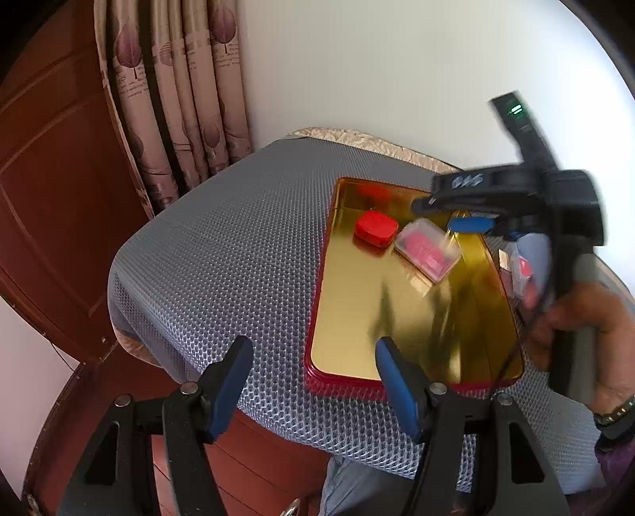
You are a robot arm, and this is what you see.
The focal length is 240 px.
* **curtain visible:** yep
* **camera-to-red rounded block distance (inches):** 10.8
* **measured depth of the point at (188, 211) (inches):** 13.0
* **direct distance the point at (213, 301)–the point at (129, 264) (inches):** 6.4
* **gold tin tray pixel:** (349, 309)
